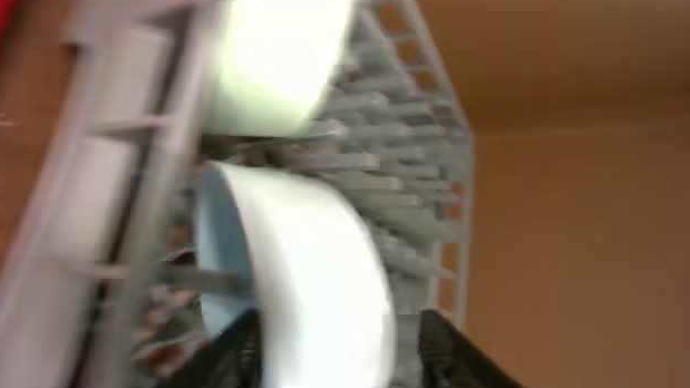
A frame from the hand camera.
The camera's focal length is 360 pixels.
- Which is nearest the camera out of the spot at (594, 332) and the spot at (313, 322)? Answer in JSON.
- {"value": "spot at (313, 322)"}
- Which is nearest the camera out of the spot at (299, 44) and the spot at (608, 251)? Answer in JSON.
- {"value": "spot at (299, 44)"}
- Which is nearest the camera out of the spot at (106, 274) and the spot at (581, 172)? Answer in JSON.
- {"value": "spot at (106, 274)"}
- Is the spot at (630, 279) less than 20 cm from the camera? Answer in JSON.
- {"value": false}
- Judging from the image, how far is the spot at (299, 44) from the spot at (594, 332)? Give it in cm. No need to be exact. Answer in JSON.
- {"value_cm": 66}
